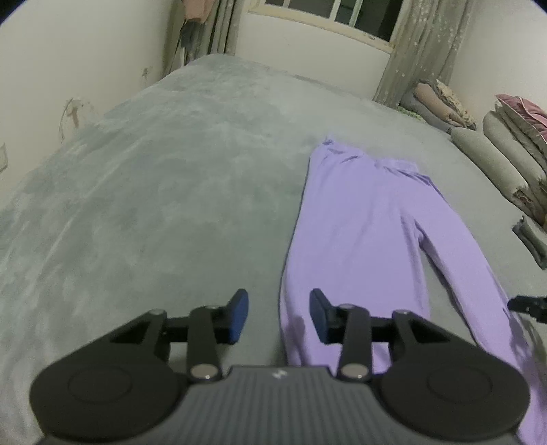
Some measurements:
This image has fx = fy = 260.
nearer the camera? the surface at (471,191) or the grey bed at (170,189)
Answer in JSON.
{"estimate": "grey bed at (170,189)"}
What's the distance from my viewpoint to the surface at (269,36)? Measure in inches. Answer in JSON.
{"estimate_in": 70.0}
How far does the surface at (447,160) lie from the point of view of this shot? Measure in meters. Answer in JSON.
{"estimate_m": 0.770}
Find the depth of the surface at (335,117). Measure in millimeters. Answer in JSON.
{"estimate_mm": 658}
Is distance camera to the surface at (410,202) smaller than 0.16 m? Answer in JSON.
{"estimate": false}
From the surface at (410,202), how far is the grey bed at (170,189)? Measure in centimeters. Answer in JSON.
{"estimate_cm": 36.4}
